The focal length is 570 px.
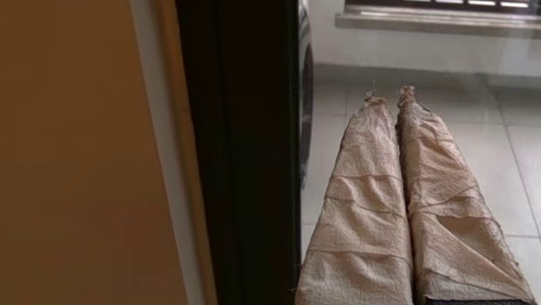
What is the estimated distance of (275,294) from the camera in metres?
0.752

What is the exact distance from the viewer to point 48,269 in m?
0.639

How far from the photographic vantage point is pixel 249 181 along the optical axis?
2.082 ft

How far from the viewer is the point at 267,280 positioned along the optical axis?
2.413 ft

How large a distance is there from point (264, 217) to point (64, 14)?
1.064 feet

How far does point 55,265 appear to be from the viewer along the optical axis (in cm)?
63.1

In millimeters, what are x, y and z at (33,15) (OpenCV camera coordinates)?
(-172, -101, 441)

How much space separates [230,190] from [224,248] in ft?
0.318

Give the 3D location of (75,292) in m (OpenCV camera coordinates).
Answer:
(-0.211, 0.154, 0.656)

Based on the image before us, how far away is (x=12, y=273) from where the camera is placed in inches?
25.68

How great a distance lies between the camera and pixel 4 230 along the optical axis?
0.609 m

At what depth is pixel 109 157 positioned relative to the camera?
0.524 meters

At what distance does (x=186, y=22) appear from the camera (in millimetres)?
510

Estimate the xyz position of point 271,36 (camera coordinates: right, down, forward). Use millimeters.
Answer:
(4, -105, 517)

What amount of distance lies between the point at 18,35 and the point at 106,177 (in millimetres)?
146
